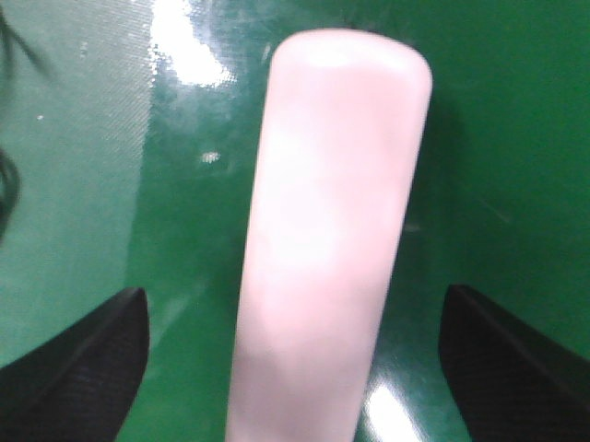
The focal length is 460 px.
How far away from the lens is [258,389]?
0.133 m

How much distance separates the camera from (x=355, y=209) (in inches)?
4.59

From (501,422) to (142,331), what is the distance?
0.273ft

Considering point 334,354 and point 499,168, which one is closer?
point 334,354

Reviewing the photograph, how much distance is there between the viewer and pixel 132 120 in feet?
0.556

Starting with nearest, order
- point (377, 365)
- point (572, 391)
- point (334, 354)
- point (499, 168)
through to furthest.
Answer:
1. point (572, 391)
2. point (334, 354)
3. point (499, 168)
4. point (377, 365)

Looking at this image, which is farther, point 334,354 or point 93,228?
point 93,228

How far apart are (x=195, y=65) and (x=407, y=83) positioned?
8.5 centimetres

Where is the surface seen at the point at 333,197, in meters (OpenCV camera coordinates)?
(0.010, -0.002, 0.116)

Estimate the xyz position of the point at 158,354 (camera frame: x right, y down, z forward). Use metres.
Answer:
(-0.059, 0.064, 0.199)

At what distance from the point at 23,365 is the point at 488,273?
156mm

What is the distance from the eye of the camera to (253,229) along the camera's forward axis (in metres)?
0.126

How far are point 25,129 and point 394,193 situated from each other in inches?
5.57

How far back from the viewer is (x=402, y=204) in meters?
0.119

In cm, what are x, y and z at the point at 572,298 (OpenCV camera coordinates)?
(10.8, 3.6, 17.9)

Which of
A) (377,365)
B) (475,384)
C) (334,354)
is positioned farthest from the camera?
(377,365)

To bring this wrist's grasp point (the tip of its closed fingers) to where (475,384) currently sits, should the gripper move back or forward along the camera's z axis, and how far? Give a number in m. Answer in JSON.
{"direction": "back", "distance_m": 0.018}

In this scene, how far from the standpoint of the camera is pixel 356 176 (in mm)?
114

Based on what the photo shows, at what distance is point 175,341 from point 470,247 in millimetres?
127

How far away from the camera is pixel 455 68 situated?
0.518ft

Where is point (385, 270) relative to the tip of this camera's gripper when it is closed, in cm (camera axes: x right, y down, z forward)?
(2.4, -1.3, 0.3)

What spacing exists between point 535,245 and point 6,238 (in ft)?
0.682

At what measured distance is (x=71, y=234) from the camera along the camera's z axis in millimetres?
184

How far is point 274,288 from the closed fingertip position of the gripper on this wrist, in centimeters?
1.1

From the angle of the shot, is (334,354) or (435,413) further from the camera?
(435,413)

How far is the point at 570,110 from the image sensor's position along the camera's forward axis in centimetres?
16.0

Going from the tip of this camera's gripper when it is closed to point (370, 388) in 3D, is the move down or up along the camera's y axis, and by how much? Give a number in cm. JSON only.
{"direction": "down", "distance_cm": 4.7}
